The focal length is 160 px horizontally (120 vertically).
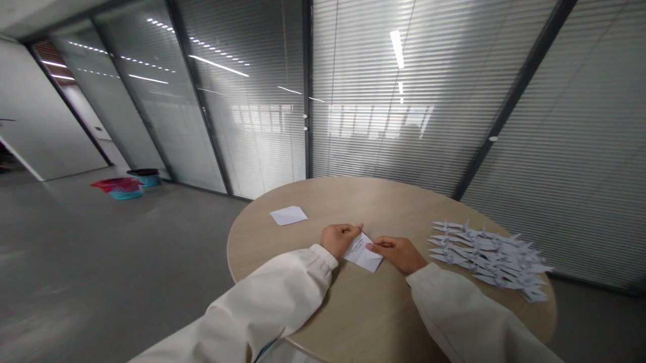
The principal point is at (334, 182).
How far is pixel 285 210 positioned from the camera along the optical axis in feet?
1.754

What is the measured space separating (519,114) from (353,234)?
115.3 centimetres

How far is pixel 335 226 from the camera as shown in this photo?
336mm

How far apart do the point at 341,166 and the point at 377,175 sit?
289 mm

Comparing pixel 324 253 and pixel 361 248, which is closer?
pixel 324 253

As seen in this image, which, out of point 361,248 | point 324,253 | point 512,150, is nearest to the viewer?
point 324,253

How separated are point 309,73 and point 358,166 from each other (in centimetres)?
87.8

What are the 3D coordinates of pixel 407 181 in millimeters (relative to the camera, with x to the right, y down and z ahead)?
(519, -5, 1140)

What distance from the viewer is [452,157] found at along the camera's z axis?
41.39 inches

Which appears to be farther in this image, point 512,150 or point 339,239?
point 512,150

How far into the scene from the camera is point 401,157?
3.725 feet

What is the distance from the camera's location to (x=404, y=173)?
1.144 m

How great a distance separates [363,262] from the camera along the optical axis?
1.096 feet

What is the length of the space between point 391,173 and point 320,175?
572 mm

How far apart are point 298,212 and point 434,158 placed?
3.350 feet

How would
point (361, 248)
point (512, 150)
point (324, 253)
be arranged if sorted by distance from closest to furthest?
point (324, 253), point (361, 248), point (512, 150)

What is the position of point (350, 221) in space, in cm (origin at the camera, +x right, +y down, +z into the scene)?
(5.1, 16.3, 50.4)

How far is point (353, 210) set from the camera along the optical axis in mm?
579

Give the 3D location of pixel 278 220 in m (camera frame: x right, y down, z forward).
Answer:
(-0.167, 0.152, 0.485)

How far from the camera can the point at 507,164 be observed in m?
0.901

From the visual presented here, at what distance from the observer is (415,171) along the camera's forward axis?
43.98 inches

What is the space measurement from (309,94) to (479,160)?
1.191 m
